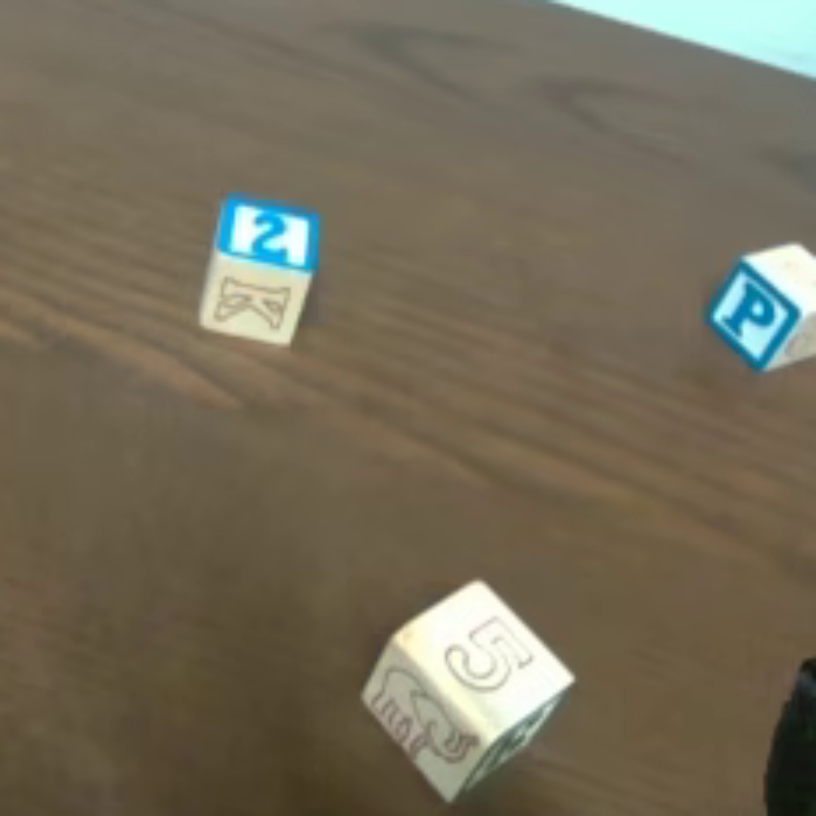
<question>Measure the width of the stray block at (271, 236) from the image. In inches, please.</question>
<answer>1.2 inches wide.</answer>
